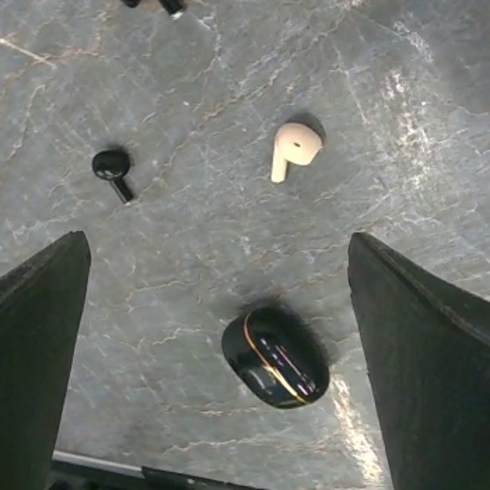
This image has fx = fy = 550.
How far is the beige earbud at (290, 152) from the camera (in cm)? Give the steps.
Actual size ~ 1.6 cm
Opposite edges: (274, 151), (316, 155)
Size in pixels = sqrt((316 - 274)**2 + (155 - 151)**2) = 42 px
Distance from the camera = focal length * actual size / size in pixels = 550 * 1.6 / 42 = 21.0 cm
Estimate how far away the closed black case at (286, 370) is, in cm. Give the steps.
Actual size ~ 5.2 cm
Opposite edges: (244, 315), (310, 402)
Size in pixels = sqrt((310 - 244)**2 + (402 - 315)**2) = 109 px
Distance from the camera = focal length * actual size / size in pixels = 550 * 5.2 / 109 = 26.2 cm
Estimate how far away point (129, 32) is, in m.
0.240
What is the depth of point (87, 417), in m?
0.416
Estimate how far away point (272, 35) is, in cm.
21.0
